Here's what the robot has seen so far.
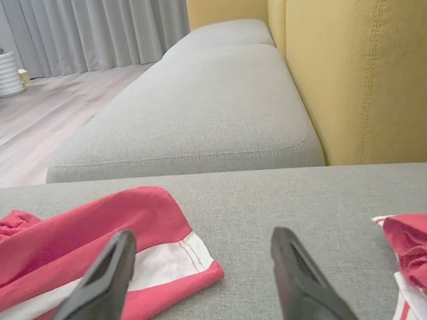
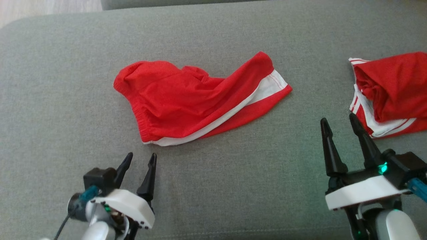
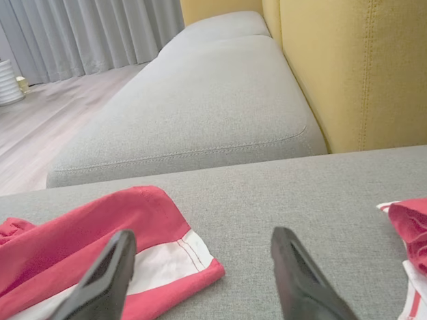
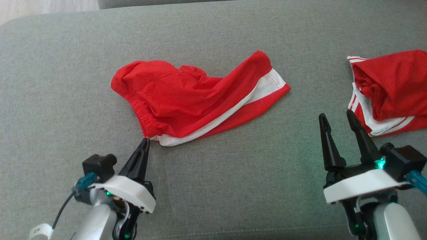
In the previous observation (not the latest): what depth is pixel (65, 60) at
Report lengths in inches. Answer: 151.8
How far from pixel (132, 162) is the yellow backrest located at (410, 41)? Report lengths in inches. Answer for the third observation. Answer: 18.1
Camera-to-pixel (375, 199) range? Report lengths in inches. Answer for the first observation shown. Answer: 13.8
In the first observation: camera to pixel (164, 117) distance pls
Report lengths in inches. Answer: 28.8
